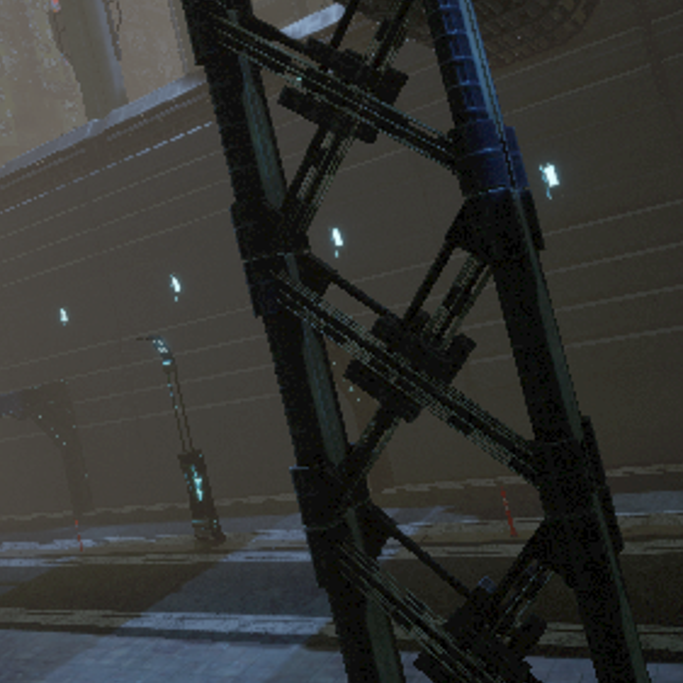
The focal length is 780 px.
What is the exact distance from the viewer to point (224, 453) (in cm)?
2572

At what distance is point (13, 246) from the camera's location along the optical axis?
93.6 feet

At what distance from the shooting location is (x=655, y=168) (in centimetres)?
1916

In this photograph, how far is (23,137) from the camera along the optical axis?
67.0 meters

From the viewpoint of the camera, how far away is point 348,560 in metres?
8.63

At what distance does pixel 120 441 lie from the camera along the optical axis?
2741 cm

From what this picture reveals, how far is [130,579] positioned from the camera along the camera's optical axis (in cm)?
1887

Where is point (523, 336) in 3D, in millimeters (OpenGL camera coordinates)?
(1591, 87, -7494)

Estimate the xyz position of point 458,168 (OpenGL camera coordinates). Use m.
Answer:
(1.04, 1.66, -7.48)

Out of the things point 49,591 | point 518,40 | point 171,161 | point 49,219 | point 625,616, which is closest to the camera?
point 625,616

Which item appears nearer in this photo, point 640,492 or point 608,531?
point 608,531

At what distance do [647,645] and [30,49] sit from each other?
6864 centimetres

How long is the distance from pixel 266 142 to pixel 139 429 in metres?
20.1

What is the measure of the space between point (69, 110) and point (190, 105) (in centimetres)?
5146

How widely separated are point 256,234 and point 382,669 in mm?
4984

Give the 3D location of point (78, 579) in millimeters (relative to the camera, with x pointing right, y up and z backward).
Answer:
(-6830, -6041, -19688)

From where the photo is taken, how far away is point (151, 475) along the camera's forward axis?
27361mm

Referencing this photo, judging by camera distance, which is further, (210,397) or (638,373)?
(210,397)

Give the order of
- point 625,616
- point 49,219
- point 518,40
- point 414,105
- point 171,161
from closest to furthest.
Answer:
1. point 625,616
2. point 518,40
3. point 414,105
4. point 171,161
5. point 49,219

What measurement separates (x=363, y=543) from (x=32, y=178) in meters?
24.5

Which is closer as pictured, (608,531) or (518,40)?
(608,531)

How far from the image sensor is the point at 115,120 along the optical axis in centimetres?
2633

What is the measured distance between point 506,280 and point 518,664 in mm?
3687
